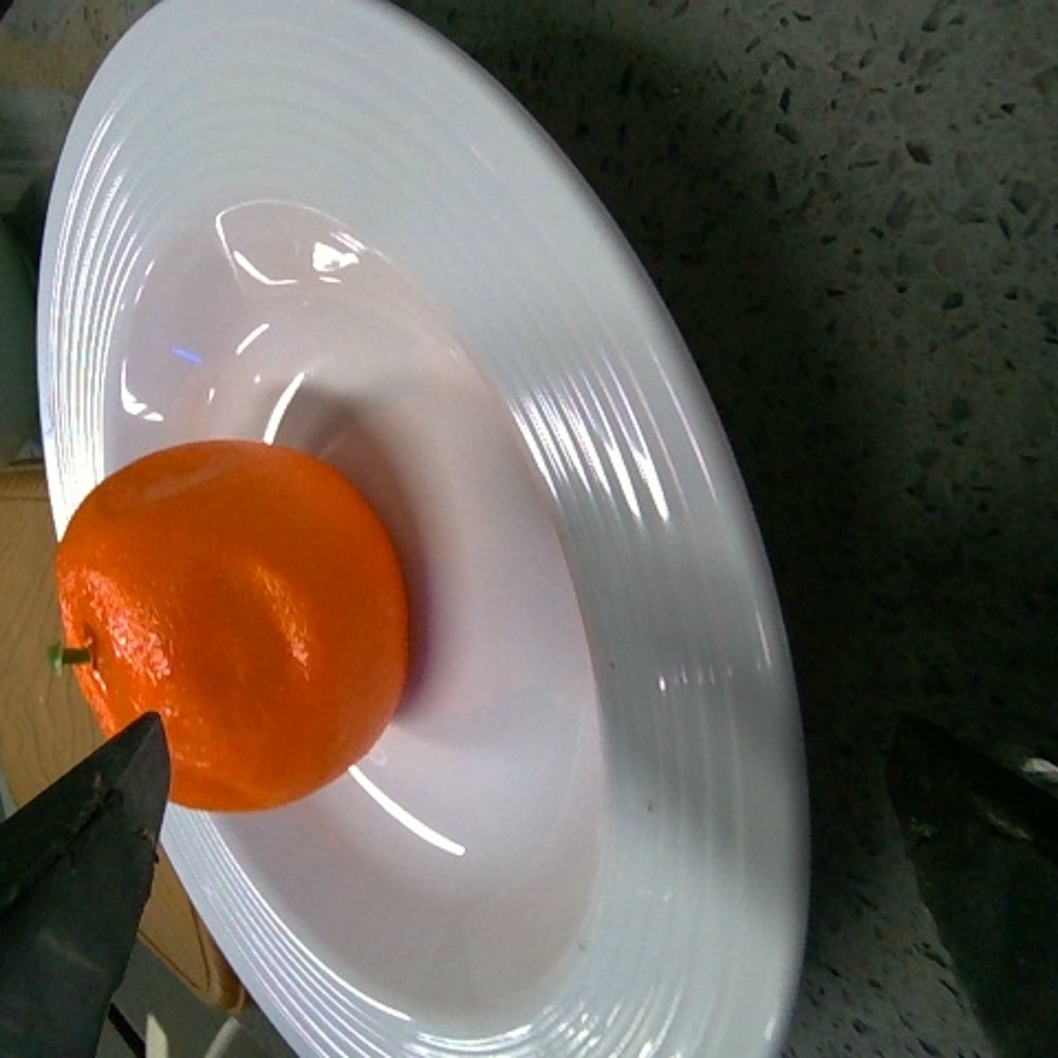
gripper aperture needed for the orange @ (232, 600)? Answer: 6.3cm
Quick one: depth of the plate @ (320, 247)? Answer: 15.0cm
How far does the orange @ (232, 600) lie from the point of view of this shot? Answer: 15.0cm
